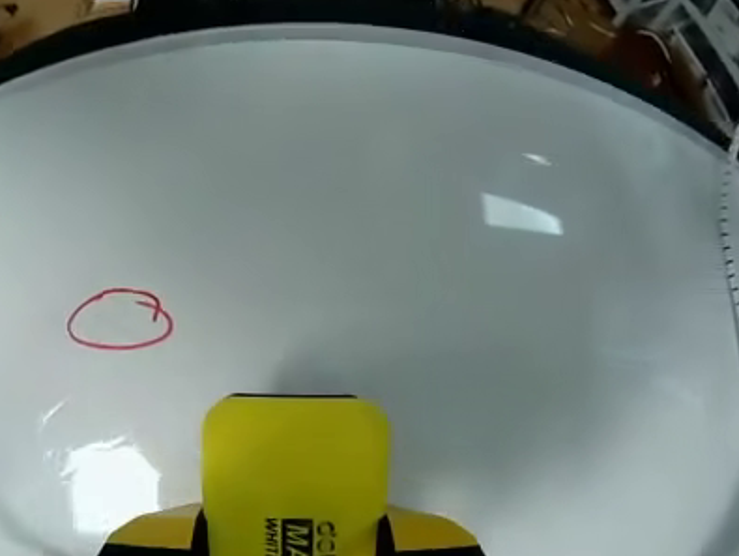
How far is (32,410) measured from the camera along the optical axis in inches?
4.53

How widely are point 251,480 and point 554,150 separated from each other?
0.661ft

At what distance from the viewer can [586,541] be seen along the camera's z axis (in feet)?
0.47

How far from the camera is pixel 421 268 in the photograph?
0.514 feet

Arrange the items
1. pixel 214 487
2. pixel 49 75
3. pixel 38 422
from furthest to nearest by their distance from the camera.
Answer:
pixel 49 75 > pixel 38 422 > pixel 214 487

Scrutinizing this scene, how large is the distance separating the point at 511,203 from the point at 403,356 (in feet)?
0.29

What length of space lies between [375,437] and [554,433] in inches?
4.22

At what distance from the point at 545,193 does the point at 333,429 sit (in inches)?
6.00

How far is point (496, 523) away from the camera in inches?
5.44

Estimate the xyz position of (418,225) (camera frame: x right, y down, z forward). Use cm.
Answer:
(2.0, -2.2, 16.1)

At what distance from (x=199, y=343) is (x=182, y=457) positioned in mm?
45

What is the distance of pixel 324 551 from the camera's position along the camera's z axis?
0.255 ft

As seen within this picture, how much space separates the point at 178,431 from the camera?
0.414 feet

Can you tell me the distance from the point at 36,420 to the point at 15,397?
1.6cm

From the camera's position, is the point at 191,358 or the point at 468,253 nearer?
the point at 191,358

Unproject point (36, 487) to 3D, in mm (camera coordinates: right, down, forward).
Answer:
(-142, 87, 106)

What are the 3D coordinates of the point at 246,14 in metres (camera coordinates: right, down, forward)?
(-0.059, -0.153, 0.180)

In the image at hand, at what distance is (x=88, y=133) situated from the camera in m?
0.15

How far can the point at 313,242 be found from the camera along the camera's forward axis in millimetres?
152

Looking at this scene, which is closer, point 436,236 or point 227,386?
point 227,386

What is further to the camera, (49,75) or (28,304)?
(49,75)

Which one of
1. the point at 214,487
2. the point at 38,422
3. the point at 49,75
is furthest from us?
the point at 49,75

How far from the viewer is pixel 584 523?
0.14 meters
